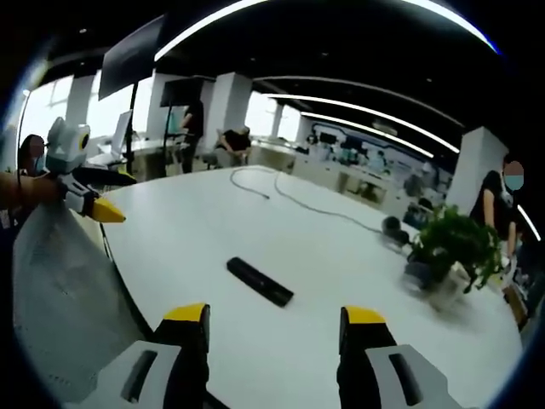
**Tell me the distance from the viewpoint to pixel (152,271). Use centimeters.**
approximately 29.5 centimeters

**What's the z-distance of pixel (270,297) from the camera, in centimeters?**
approximately 31.1 centimeters

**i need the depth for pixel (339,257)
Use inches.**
approximately 18.7 inches

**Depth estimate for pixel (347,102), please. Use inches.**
approximately 145.9 inches

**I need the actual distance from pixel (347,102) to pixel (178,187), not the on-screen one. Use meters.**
approximately 4.817 meters

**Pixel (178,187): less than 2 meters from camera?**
yes

